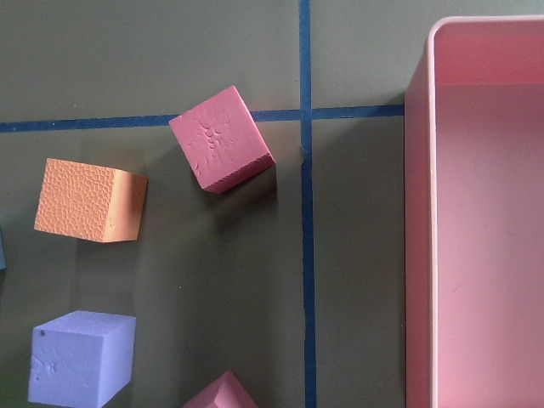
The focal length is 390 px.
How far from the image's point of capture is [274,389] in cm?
35.3

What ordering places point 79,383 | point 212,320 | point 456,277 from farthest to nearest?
point 212,320 > point 456,277 > point 79,383

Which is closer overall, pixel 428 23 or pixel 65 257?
pixel 428 23

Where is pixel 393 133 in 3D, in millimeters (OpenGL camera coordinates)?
(107, 62, -352)

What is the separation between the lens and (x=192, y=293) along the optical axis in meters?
0.364

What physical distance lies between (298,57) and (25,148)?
28.0 centimetres

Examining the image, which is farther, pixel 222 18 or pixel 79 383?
pixel 222 18

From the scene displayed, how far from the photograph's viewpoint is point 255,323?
1.172ft

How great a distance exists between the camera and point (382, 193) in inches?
13.79

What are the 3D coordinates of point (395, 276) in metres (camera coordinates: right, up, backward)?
(0.108, -0.065, -0.347)

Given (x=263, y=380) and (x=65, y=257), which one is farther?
(x=65, y=257)

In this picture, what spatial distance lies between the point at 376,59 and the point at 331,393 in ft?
0.988

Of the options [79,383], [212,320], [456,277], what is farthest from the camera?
[212,320]

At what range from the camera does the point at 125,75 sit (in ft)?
1.242

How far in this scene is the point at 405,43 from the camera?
353 millimetres

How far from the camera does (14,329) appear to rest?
0.381 metres

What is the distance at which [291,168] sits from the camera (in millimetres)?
359

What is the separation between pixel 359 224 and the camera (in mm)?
351

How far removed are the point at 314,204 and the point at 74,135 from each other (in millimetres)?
241

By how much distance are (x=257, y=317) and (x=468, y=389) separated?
19.0cm

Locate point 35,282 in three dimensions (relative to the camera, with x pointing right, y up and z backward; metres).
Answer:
(-0.230, -0.078, -0.380)

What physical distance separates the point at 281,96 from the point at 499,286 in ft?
0.828

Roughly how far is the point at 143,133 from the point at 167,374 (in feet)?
0.745
